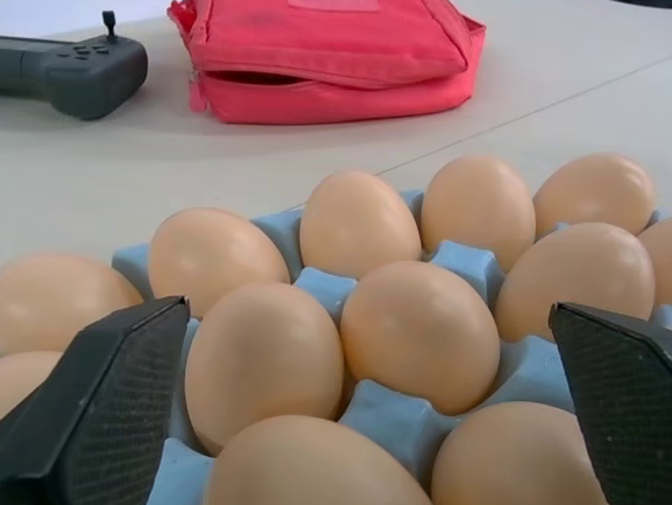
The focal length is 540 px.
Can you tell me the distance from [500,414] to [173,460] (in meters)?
0.070

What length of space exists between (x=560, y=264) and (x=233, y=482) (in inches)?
4.25

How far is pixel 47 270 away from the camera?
0.496ft

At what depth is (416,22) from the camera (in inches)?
15.20

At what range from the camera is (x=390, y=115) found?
36.0cm

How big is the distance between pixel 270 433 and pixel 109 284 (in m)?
0.079

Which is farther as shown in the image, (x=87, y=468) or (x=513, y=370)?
(x=513, y=370)

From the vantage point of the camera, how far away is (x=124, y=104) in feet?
1.299

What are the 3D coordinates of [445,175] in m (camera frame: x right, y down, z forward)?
(0.039, -0.028, 0.197)

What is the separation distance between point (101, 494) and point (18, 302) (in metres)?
0.105

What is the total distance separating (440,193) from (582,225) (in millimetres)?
50

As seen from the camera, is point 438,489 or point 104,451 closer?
point 104,451

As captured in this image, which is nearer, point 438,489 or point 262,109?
point 438,489

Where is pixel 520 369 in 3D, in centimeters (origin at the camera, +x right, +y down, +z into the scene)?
(4.6, 2.9, 13.2)

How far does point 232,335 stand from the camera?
12.7 centimetres

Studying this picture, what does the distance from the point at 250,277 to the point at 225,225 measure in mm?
17

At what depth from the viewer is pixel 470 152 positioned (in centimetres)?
33.1

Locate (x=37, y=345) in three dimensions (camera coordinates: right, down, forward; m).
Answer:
(-0.083, 0.026, 0.146)

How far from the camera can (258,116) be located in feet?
1.146

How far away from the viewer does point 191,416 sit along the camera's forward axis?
0.426ft

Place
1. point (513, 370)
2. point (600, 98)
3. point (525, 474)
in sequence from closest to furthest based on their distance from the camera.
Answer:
point (525, 474) → point (513, 370) → point (600, 98)

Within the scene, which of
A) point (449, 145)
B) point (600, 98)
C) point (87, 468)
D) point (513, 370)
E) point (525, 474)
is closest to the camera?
point (87, 468)

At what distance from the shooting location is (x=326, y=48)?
1.115ft
